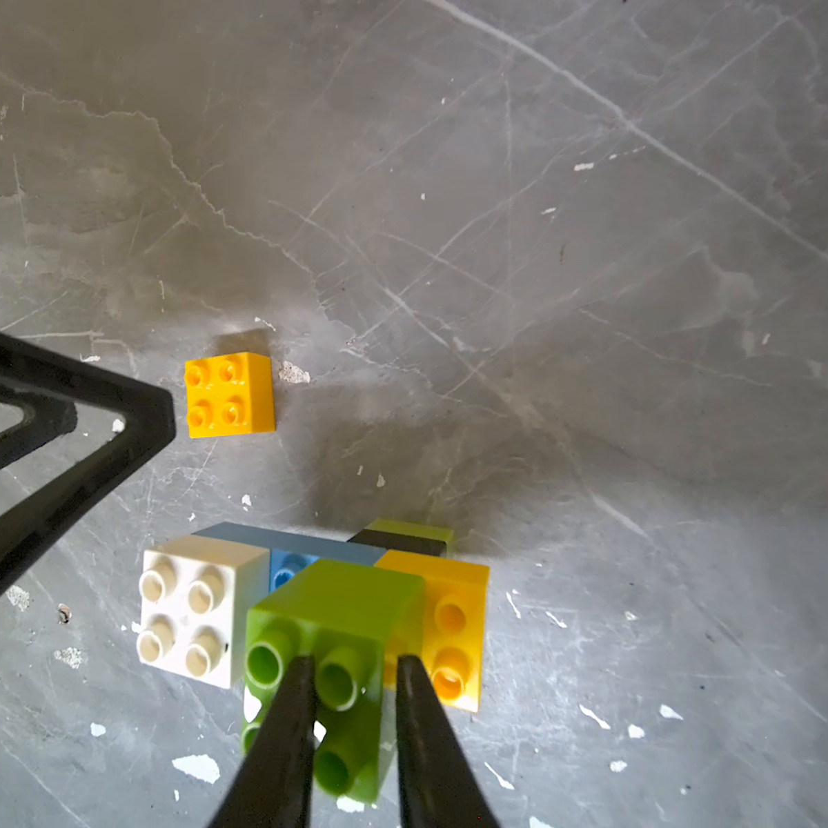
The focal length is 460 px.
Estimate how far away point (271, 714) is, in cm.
7.5
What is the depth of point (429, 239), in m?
0.170
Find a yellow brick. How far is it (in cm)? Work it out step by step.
Position in the image: (230, 383)
Endpoints: (187, 397), (272, 392)
Apparent size = sqrt((272 - 187)^2 + (397 - 392)^2) = 85 px
True size ≈ 3.3 cm
Depth = focal length * true size / apparent size = 460 * 3.3 / 85 = 17.9 cm
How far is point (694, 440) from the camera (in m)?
0.145
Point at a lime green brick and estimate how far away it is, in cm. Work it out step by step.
Position in the image: (399, 527)
Endpoints: (379, 518), (454, 545)
Apparent size = sqrt((454 - 379)^2 + (545 - 518)^2) = 80 px
True size ≈ 3.0 cm
Depth = focal length * true size / apparent size = 460 * 3.0 / 80 = 17.2 cm
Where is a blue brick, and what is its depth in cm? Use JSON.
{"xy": [294, 550], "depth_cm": 13.1}
